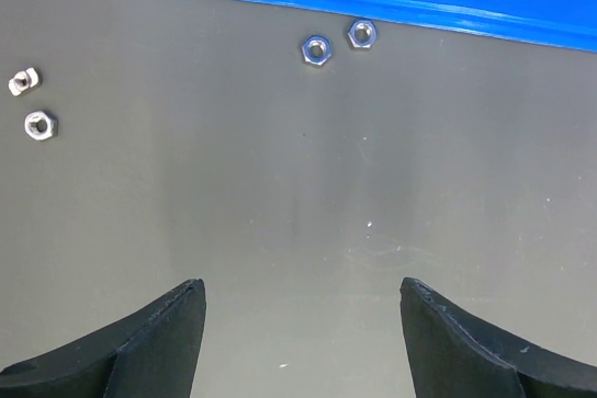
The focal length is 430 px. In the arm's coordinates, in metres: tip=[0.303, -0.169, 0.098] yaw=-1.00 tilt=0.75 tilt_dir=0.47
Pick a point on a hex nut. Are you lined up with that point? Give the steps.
Hex nut: at (25, 80)
Going straight down, the gripper lands at: (290, 251)
Gap right in the image ≈ -0.129 m
Gap up in the image ≈ 0.088 m
Image right, in the arm's axes = (cos(yaw), sin(yaw)) = (cos(-1.00), sin(-1.00)) = (0.540, -0.841)
Image up, in the arm's axes = (-sin(yaw), cos(yaw)) = (0.841, 0.540)
Move = gap right * image right + gap up * image up = -0.129 * (0.540, -0.841) + 0.088 * (0.841, 0.540) = (0.004, 0.156) m
Target = tip + move = (0.303, -0.169) + (0.004, 0.156) = (0.307, -0.013) m
Distance to move = sqrt(0.004^2 + 0.156^2) = 0.156 m
Lined up (within 0.02 m)? 0.156 >= 0.02, so no
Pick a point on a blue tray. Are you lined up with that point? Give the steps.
Blue tray: at (592, 11)
Going straight down, the gripper lands at: (290, 251)
Gap right in the image ≈ 0.124 m
Gap up in the image ≈ 0.106 m
Image right, in the arm's axes = (cos(yaw), sin(yaw)) = (cos(-1.00), sin(-1.00)) = (0.540, -0.841)
Image up, in the arm's axes = (-sin(yaw), cos(yaw)) = (0.841, 0.540)
Move = gap right * image right + gap up * image up = 0.124 * (0.540, -0.841) + 0.106 * (0.841, 0.540) = (0.156, -0.047) m
Target = tip + move = (0.303, -0.169) + (0.156, -0.047) = (0.459, -0.216) m
Distance to move = sqrt(0.156^2 + (-0.047)^2) = 0.163 m
Lined up (within 0.02 m)? 0.163 >= 0.02, so no
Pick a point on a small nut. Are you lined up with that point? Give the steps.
Small nut: at (316, 47)
Going straight down, the gripper lands at: (290, 251)
Gap right in the image ≈ 0.014 m
Gap up in the image ≈ 0.104 m
Image right, in the arm's axes = (cos(yaw), sin(yaw)) = (cos(-1.00), sin(-1.00)) = (0.540, -0.841)
Image up, in the arm's axes = (-sin(yaw), cos(yaw)) = (0.841, 0.540)
Move = gap right * image right + gap up * image up = 0.014 * (0.540, -0.841) + 0.104 * (0.841, 0.540) = (0.095, 0.044) m
Target = tip + move = (0.303, -0.169) + (0.095, 0.044) = (0.398, -0.125) m
Distance to move = sqrt(0.095^2 + 0.044^2) = 0.105 m
Lined up (within 0.02 m)? 0.105 >= 0.02, so no
